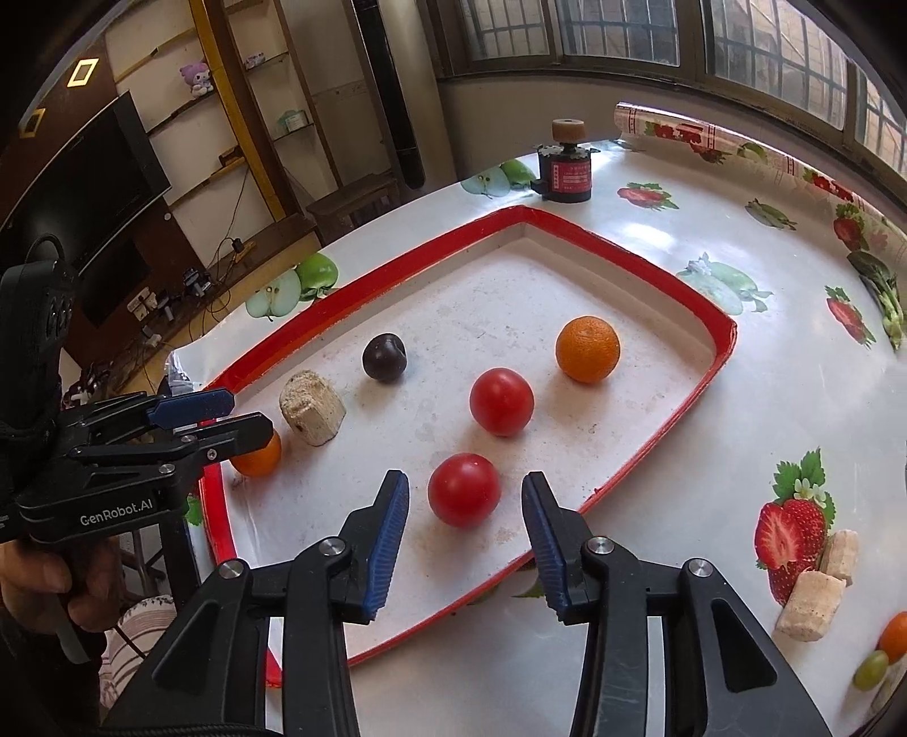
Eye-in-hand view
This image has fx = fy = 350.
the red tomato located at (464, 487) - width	3cm
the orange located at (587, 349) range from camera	16cm
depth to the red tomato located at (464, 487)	13cm
